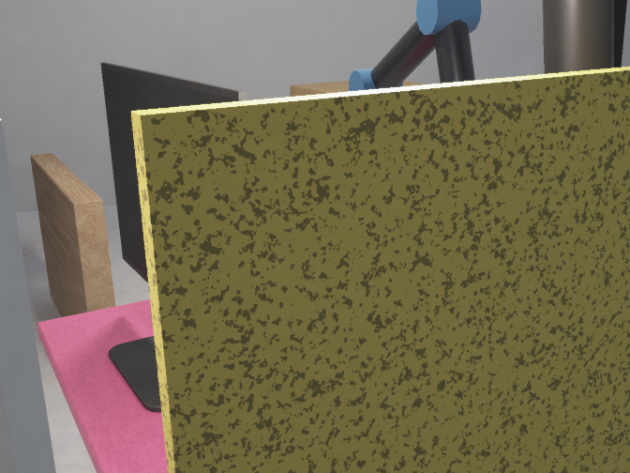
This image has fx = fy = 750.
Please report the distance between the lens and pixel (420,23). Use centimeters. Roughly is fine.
Pixel (420,23) is at a depth of 137 centimetres.

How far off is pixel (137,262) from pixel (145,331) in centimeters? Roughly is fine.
Pixel (145,331) and pixel (137,262) sit about 11 centimetres from each other.

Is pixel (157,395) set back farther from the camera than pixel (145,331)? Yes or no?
no

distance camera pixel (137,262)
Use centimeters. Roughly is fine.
Pixel (137,262) appears at a camera distance of 120 centimetres.

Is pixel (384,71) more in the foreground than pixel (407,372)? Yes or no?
no

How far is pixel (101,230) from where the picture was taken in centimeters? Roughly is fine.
The depth of pixel (101,230) is 220 centimetres.

